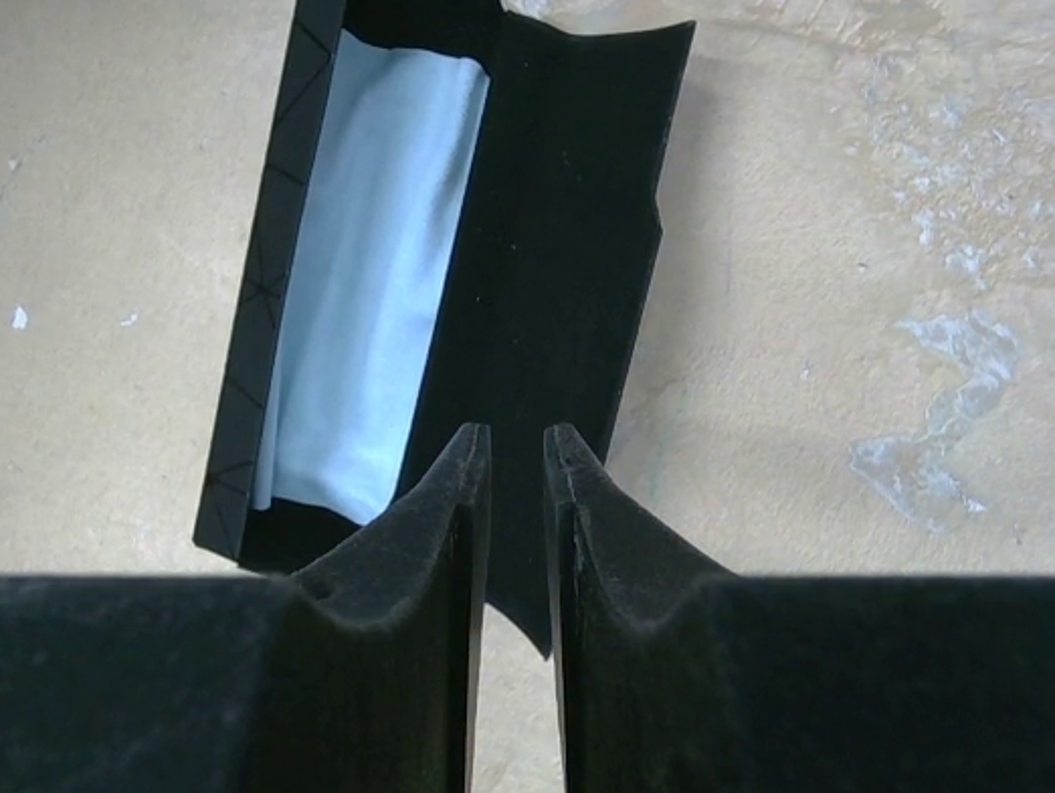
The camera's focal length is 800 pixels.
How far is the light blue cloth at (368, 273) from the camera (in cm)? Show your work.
Actual size ≈ 13.2 cm
Opposite edges: (320, 504), (416, 50)
Apparent size = √((416 − 320)² + (504 − 50)²) = 464 px
Depth = focal length × actual size / apparent size = 800 × 13.2 / 464 = 22.8 cm
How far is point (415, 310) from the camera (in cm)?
22.3
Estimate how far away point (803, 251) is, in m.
0.218
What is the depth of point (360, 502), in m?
0.227
